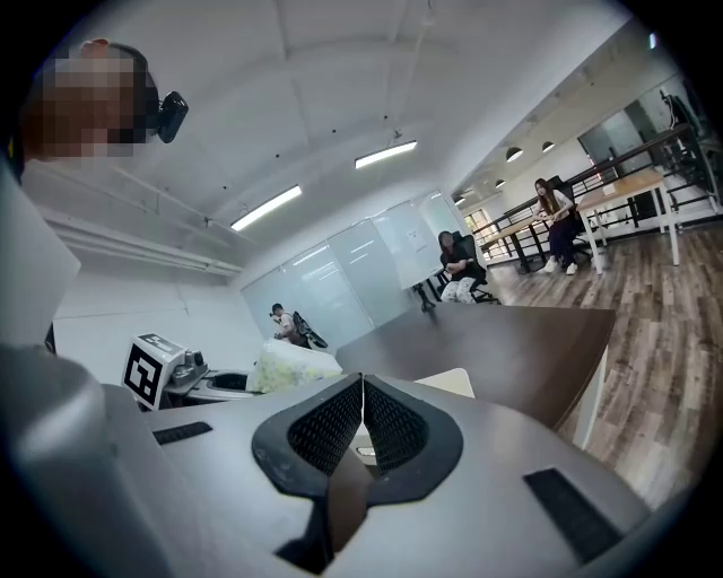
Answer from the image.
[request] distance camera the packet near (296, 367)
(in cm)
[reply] Approximately 17 centimeters.
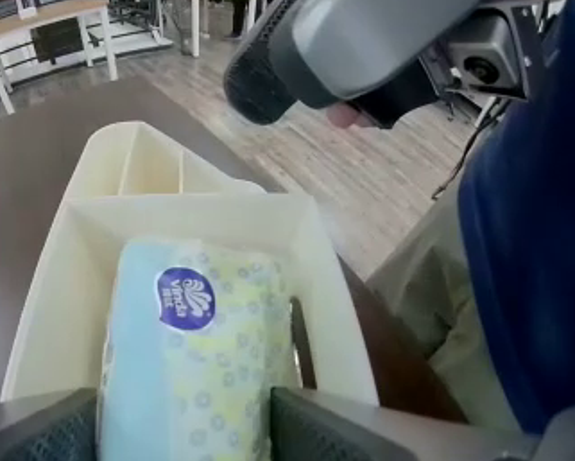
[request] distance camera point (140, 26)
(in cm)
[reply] Approximately 285 centimeters.
